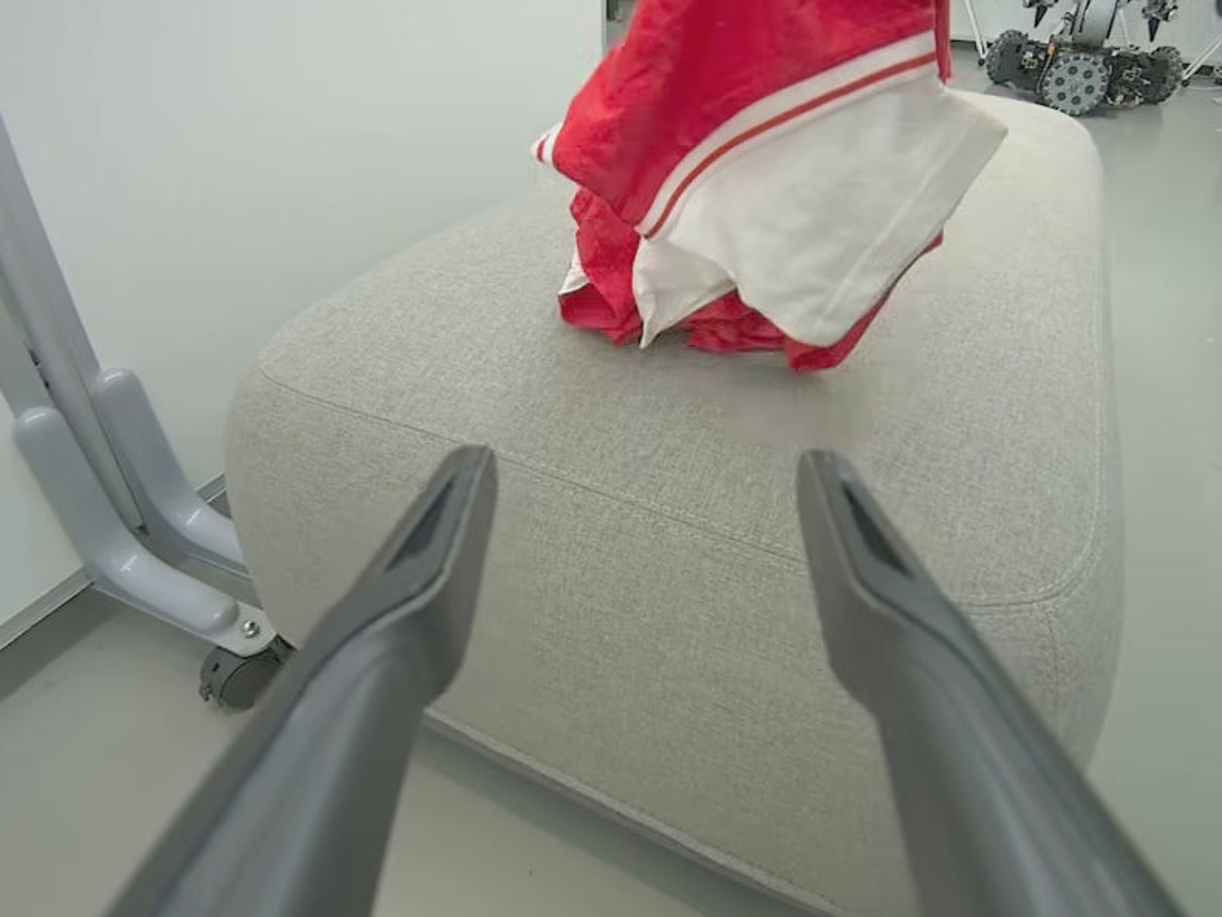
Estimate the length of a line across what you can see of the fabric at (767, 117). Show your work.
True size ≈ 16.3 cm
Edges: (630, 29), (941, 228)
Size in the image = √((941 − 630)² + (228 − 29)²) = 369 px
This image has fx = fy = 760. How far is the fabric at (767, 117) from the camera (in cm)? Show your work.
Depth = focal length × true size ÷ size in the image = 760 × 16.3 ÷ 369 = 33.6 cm
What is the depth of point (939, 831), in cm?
6.6
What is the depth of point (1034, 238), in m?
0.610
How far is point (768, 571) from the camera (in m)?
0.359
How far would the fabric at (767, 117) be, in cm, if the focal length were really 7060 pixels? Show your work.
Depth = focal length × true size ÷ size in the image = 7060 × 16.3 ÷ 369 = 311.9 cm
